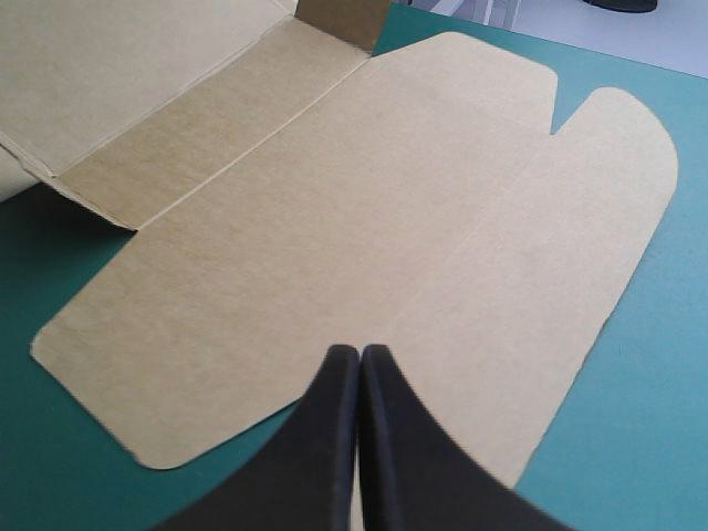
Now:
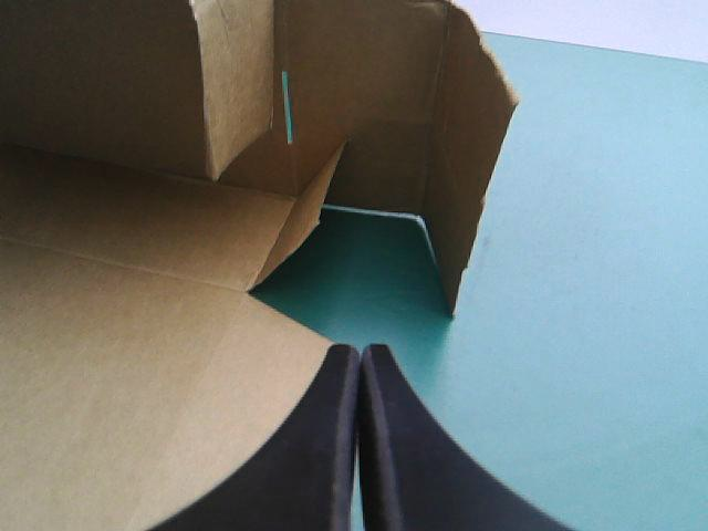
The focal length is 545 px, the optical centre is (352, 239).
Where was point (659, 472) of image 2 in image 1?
out of view
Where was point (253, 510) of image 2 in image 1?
on the gripper
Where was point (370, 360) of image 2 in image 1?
on the gripper
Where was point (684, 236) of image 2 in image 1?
out of view
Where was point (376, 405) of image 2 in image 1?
on the gripper
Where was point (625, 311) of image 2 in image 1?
out of view
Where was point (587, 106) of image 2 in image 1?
out of view
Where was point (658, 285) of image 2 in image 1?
out of view
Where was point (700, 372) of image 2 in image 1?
out of view
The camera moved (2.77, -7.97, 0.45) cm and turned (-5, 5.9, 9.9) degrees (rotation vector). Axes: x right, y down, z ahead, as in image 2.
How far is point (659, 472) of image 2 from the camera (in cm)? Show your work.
Match in image 1: out of view, so can't triangulate
Depth ≈ 31.4 cm
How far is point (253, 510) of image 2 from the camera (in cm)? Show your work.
Match in image 1: it moves with the camera, so can't triangulate
Depth ≈ 6.2 cm
